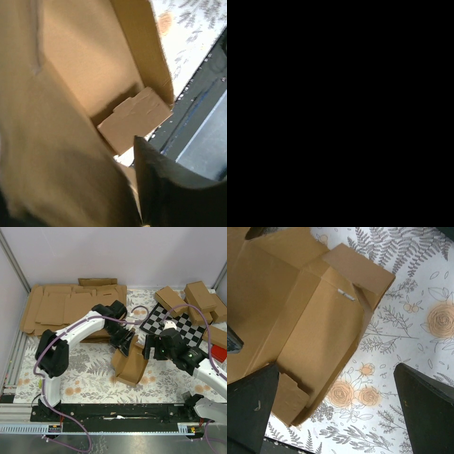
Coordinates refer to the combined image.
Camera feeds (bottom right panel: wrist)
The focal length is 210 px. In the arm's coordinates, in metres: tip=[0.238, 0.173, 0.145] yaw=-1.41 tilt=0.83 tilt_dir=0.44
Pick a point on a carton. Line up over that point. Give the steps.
Carton: pixel (314, 321)
Spot straight below the gripper: (366, 347)
Error right in the picture ~ -0.077 m
Error up in the picture ~ 0.037 m
Picture right, in the arm's axes = (cos(yaw), sin(yaw)) = (cos(-1.41), sin(-1.41)) = (0.160, -0.987)
Picture up, in the arm's axes = (-sin(yaw), cos(yaw)) = (0.987, 0.160)
Move = error right * picture right + error up * picture up = -0.077 * (0.160, -0.987) + 0.037 * (0.987, 0.160) = (0.024, 0.082) m
Target = tip + move = (0.238, 0.173) + (0.024, 0.082) = (0.262, 0.255) m
Length of the move = sqrt(0.024**2 + 0.082**2) = 0.085 m
Lined up before the move (within 0.02 m)? 0.085 >= 0.02, so no
